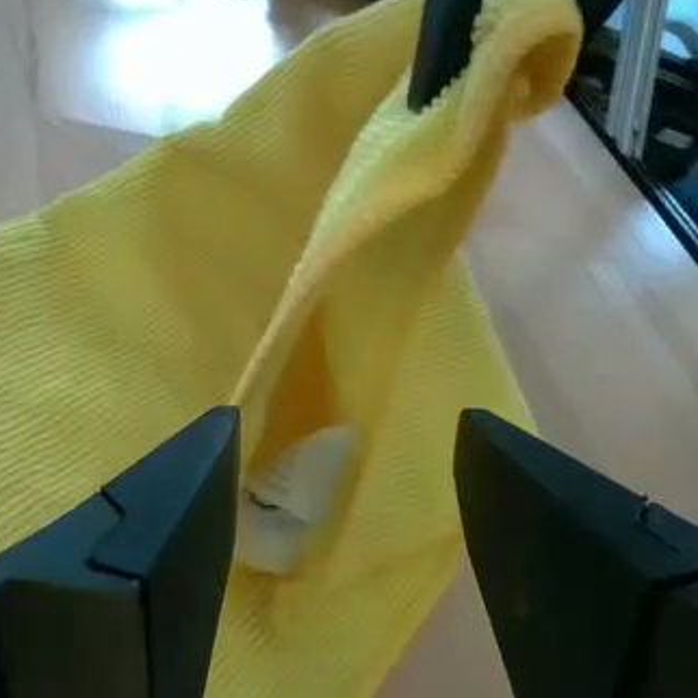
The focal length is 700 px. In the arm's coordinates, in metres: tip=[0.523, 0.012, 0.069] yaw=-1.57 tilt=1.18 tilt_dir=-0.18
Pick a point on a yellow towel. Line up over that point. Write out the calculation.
Yellow towel: pixel (87, 332)
Where the gripper would land: (206, 612)
Error right in the picture ≈ -0.041 m
Error up in the picture ≈ 0.065 m
Picture right, in the arm's axes = (cos(yaw), sin(yaw)) = (cos(-1.57), sin(-1.57)) = (0.001, -1.000)
Picture up, in the arm's axes = (-sin(yaw), cos(yaw)) = (1.000, 0.001)
Move = error right × picture right + error up × picture up = -0.041 × (0.001, -1.000) + 0.065 × (1.000, 0.001) = (0.065, 0.041) m
Target = tip + move = (0.523, 0.012) + (0.065, 0.041) = (0.588, 0.053) m
Distance to move = √(0.065² + 0.041²) = 0.077 m
Lined up before the move (within 0.02 m)? 0.077 ≥ 0.02, so no
